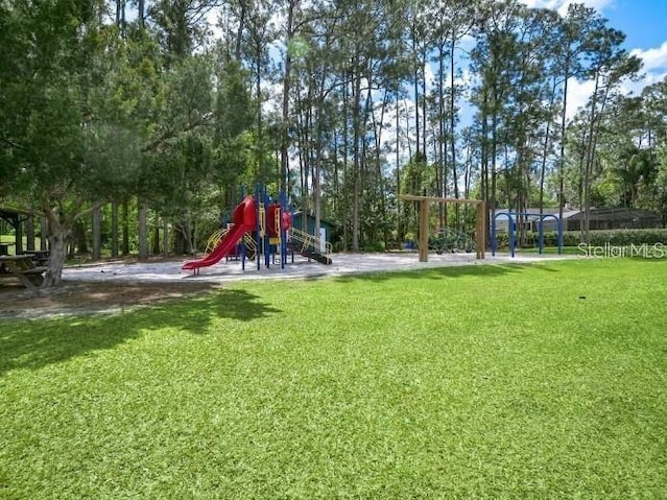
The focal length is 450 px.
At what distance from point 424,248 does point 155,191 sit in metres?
9.24

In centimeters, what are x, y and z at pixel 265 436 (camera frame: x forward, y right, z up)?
(255, -39, -106)

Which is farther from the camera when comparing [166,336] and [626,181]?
[626,181]

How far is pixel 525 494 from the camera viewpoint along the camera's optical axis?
6.67 ft

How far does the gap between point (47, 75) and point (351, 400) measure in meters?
8.03

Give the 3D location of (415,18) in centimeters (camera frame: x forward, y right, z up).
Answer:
(2413, 445, 1251)

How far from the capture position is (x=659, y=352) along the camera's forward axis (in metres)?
4.02

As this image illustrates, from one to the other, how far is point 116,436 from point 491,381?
8.38ft

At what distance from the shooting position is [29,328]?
209 inches

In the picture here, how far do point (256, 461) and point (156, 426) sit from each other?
756 mm

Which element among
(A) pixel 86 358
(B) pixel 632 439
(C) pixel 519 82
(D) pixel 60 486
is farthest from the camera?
(C) pixel 519 82

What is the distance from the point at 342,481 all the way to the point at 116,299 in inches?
258

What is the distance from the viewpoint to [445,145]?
1023 inches

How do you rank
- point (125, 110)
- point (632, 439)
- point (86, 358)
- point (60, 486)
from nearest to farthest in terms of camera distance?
point (60, 486)
point (632, 439)
point (86, 358)
point (125, 110)

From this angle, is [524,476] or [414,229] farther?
[414,229]

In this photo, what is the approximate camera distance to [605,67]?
23.6m

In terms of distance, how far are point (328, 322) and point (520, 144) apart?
79.6ft

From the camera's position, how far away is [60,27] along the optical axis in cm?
785

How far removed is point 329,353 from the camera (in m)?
4.04

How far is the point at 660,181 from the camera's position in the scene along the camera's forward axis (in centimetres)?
3550

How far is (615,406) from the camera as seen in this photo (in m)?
2.93

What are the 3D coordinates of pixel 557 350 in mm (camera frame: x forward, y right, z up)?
(4119, 2068, -923)

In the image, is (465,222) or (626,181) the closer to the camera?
(465,222)
